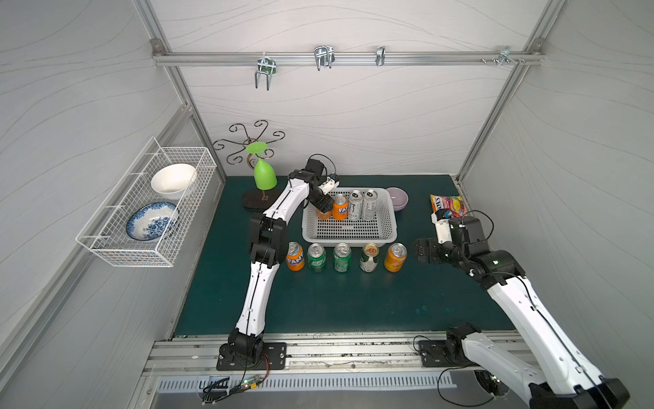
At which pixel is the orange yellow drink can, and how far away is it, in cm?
(396, 254), 87.5 cm
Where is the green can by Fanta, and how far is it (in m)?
(342, 251), 0.863 m
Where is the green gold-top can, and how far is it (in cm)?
(369, 261), 86.6 cm
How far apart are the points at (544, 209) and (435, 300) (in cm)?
45.5
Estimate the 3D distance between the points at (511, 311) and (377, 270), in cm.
48.8
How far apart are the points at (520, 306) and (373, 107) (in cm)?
80.2
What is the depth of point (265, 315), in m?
0.69
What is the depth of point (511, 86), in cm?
90.8
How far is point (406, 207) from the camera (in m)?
1.07
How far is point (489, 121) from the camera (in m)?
1.02
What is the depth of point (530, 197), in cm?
84.7
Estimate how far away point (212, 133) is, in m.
1.07
